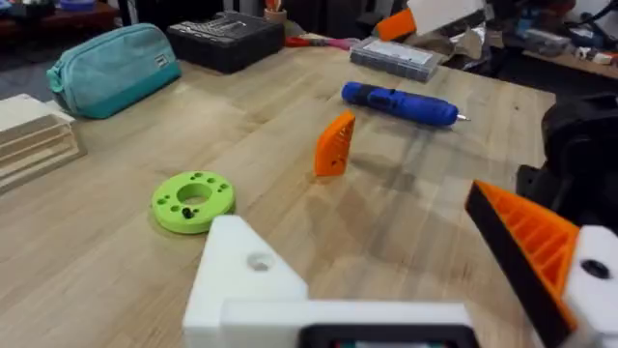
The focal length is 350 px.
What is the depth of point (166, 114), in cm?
56.5
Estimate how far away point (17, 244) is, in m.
0.342
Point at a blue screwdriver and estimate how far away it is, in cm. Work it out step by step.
Pixel: (401, 102)
Edges: (341, 92), (465, 118)
Apparent span = √((465 − 341)² + (118 − 92)²) = 127 px
Actual span ≈ 23.6 cm
Distance = focal length × actual span / apparent span = 350 × 23.6 / 127 = 65.0 cm
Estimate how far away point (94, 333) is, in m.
0.280
